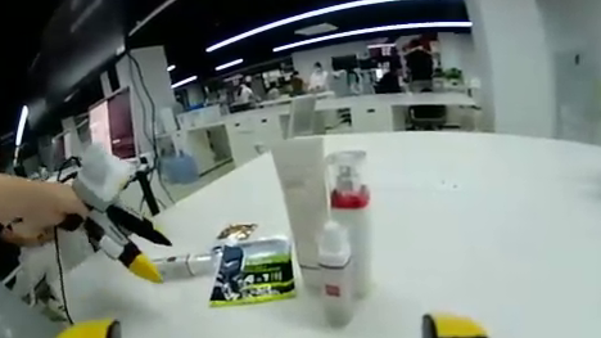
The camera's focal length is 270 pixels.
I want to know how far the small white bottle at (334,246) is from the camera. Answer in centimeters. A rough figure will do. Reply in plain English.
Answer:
Relative to the camera, the small white bottle at (334,246) sits at a depth of 23 cm.
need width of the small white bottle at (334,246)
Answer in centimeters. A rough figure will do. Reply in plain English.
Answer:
Width-wise, the small white bottle at (334,246) comes in at 3 cm.
